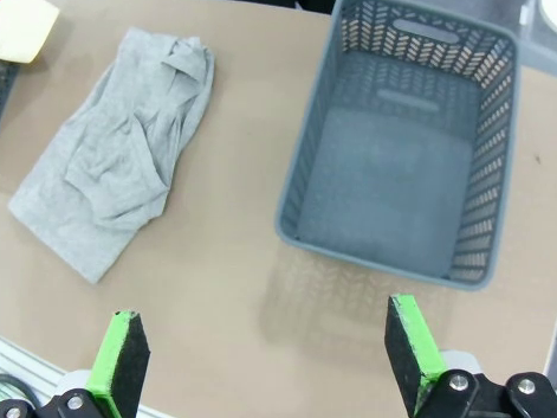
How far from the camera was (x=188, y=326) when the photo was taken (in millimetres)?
529

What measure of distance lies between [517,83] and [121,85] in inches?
20.21

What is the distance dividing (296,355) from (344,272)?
0.390ft

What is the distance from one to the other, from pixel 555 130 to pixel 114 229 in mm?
628

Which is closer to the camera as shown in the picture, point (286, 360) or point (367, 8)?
point (367, 8)

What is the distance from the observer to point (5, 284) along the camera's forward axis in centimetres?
56.6

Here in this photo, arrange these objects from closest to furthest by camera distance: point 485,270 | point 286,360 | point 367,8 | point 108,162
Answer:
1. point 485,270
2. point 367,8
3. point 286,360
4. point 108,162

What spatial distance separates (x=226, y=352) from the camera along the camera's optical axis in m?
0.518

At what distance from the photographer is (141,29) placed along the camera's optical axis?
2.009 ft

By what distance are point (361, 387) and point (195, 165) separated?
357mm

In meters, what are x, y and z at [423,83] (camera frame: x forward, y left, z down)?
(0.546, -0.198, -0.170)

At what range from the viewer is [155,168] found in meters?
0.531

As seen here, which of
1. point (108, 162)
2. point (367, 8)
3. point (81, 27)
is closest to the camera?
point (367, 8)

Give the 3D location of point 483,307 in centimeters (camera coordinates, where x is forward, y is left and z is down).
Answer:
(49.0, -25.7, 12.5)

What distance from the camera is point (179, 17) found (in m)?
0.608

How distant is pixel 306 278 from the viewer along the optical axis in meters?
0.523

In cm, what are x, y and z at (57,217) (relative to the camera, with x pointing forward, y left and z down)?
(55.1, 31.2, 1.2)

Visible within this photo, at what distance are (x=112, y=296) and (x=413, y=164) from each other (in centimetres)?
43.4

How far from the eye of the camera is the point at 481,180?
470 millimetres

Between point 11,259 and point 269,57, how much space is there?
494mm

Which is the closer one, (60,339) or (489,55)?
(489,55)

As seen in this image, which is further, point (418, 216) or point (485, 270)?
point (418, 216)

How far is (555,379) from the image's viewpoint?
4.233 ft
